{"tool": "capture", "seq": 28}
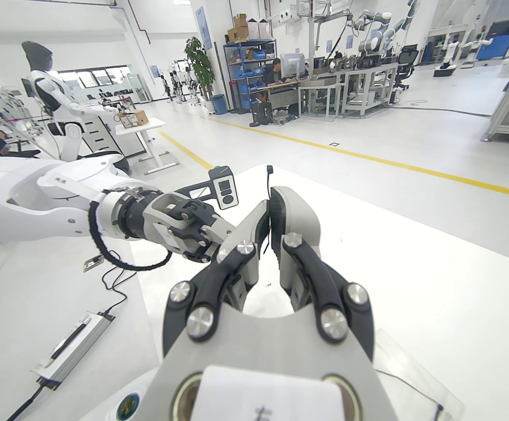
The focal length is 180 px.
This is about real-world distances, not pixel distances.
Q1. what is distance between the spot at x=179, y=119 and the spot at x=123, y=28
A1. 3.1m

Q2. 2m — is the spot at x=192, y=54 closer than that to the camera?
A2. no

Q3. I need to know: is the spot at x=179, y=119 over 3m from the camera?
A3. yes

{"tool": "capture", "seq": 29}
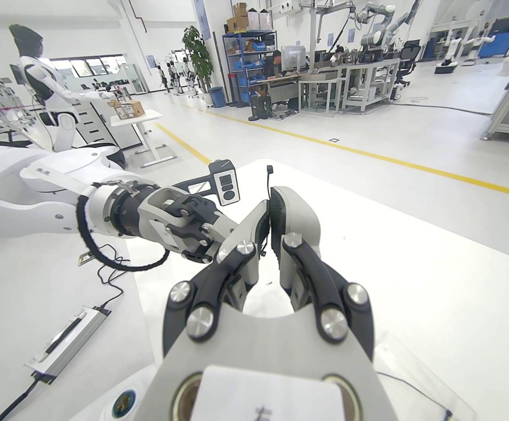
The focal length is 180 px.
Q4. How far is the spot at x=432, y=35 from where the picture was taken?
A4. 4.4m

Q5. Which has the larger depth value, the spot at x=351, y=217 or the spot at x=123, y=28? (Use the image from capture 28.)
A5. the spot at x=123, y=28

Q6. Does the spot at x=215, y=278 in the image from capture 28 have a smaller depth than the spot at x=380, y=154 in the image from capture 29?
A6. yes

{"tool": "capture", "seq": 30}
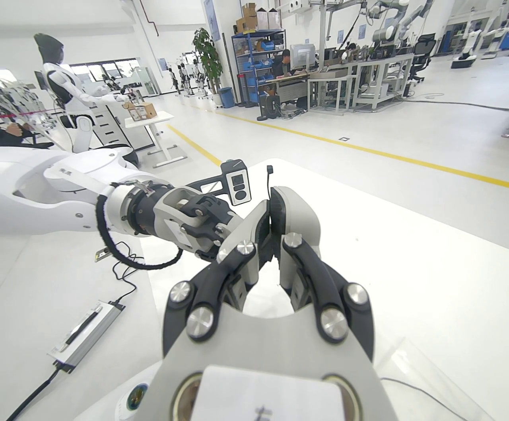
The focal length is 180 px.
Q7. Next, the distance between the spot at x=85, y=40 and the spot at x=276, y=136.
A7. 6.1m

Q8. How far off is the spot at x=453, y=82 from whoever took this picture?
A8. 4.0m

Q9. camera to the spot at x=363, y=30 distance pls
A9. 3.8m

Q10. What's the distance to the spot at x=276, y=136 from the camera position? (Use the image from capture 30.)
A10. 3.0m

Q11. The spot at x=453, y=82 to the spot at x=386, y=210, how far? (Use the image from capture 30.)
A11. 5.8m

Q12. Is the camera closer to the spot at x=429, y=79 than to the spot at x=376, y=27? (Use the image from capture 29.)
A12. no

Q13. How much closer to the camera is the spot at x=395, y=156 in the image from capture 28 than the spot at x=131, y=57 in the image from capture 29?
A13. 3.2m

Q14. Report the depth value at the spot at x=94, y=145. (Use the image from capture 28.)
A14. 2.7m

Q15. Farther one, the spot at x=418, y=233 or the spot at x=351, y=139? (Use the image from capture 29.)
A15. the spot at x=351, y=139

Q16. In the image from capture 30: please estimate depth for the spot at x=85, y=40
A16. 4.6m

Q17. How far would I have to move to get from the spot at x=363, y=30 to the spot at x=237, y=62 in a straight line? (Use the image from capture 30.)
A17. 2.9m

